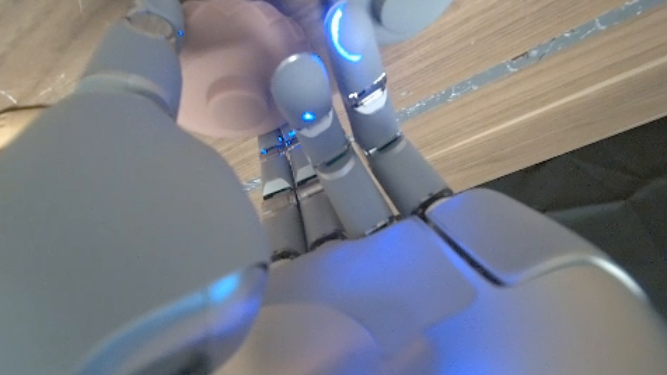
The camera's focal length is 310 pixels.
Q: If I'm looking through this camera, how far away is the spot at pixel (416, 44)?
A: Looks like 7.1 inches.
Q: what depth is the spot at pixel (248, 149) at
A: Somewhere near 9.0 inches.
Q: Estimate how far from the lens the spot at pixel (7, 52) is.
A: I'd say 4.8 inches.
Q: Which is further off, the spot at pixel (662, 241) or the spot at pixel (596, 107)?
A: The spot at pixel (662, 241) is more distant.
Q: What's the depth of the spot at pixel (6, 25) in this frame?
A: Close to 4.5 inches.
